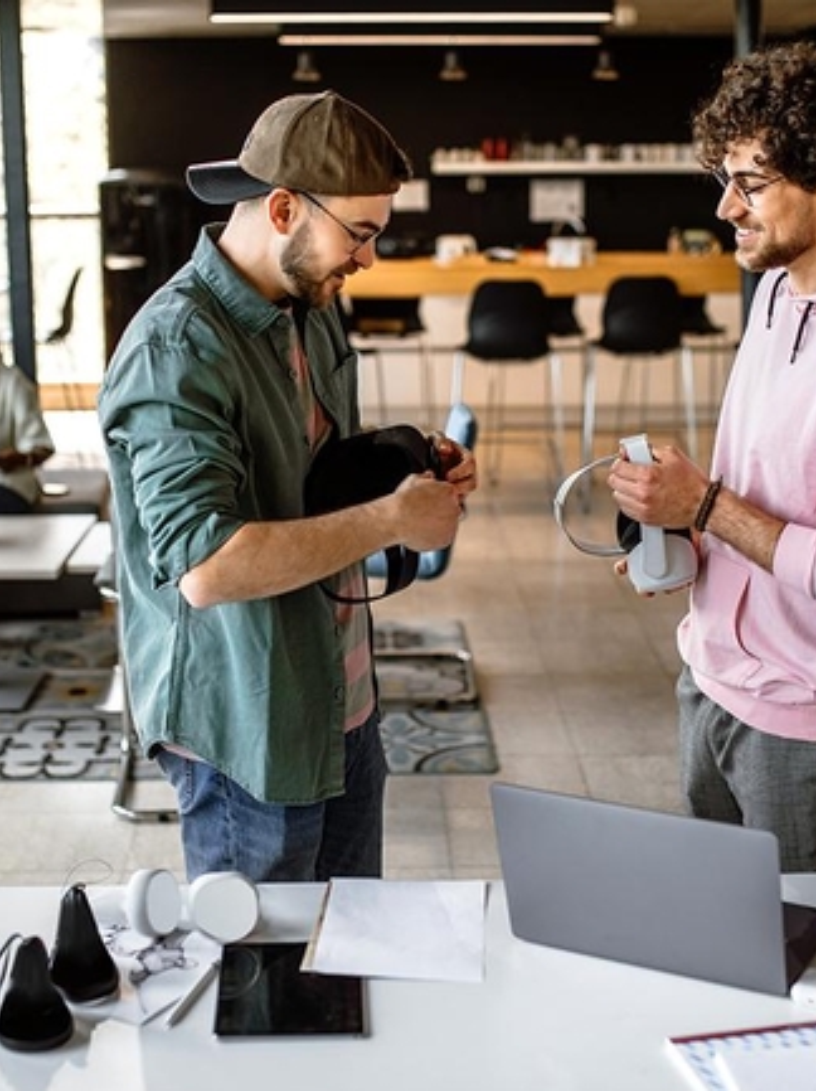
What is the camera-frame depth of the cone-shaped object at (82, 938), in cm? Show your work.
Edges: (67, 887), (112, 998)
True span across the view ≈ 14.5 cm
Apparent span = sqrt((112 - 67)^2 + (998 - 887)^2) = 120 px
Focal length ≈ 1680 px
Distance = focal length * true span / apparent span = 1680 * 14.5 / 120 = 203.0 cm
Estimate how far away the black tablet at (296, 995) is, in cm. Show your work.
Edges: (216, 989), (366, 989)
True span across the view ≈ 18.0 cm
Apparent span = 366 - 216 = 150 px
Distance = focal length * true span / apparent span = 1680 * 18.0 / 150 = 201.6 cm
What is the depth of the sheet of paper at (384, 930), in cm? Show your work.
Edges: (311, 935), (485, 939)
True span across the view ≈ 22.7 cm
Apparent span = sqrt((485 - 311)^2 + (939 - 935)^2) = 174 px
Distance = focal length * true span / apparent span = 1680 * 22.7 / 174 = 219.2 cm
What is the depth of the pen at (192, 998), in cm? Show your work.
Edges: (220, 964), (166, 1027)
True span across the view ≈ 10.0 cm
Apparent span = sqrt((220 - 166)^2 + (1027 - 964)^2) = 83 px
Distance = focal length * true span / apparent span = 1680 * 10.0 / 83 = 202.4 cm
